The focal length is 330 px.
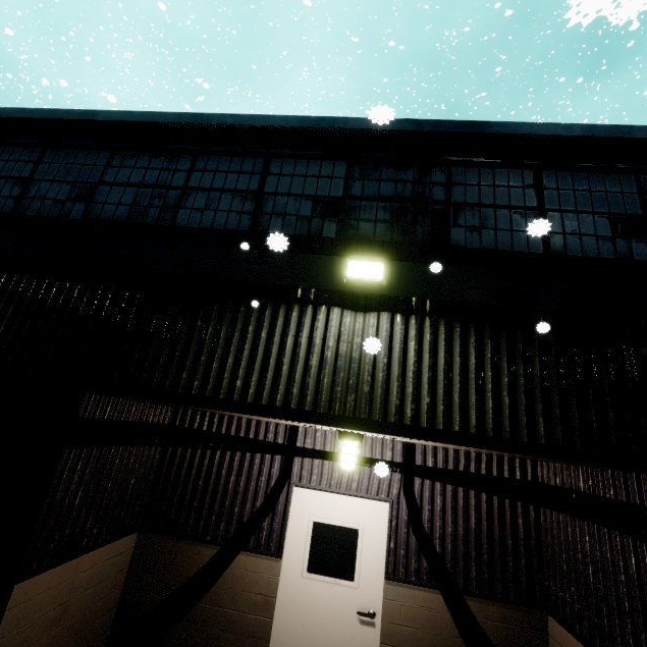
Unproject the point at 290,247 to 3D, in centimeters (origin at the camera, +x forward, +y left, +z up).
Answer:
(429, 43, 101)

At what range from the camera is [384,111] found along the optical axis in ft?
7.27

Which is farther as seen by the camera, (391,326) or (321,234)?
(321,234)

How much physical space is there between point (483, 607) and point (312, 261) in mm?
5253

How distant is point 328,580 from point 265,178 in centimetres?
597

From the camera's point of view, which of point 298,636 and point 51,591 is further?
point 298,636

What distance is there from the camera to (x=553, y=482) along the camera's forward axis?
4.56 m

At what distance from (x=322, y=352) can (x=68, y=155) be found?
5.48 m

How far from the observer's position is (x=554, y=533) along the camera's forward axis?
4428mm

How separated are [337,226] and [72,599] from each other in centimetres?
576

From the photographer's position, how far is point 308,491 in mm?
5148

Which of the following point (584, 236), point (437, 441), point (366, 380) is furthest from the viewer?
point (584, 236)

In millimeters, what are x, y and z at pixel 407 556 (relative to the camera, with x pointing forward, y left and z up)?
(4738, -1211, -3385)

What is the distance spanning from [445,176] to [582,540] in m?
4.93

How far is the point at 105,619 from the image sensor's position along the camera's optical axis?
4.60 meters

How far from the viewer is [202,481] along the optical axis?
5297 millimetres

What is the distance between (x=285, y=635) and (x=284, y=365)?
13.0 feet

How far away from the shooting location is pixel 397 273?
4044 mm

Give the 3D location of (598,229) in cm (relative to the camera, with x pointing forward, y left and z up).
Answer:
(418, -353, 120)

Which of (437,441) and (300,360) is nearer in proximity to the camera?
(437,441)

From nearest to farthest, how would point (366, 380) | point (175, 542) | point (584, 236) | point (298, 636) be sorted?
point (366, 380) < point (584, 236) < point (298, 636) < point (175, 542)

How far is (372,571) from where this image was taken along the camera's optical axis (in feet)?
15.5

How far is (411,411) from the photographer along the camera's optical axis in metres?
3.50
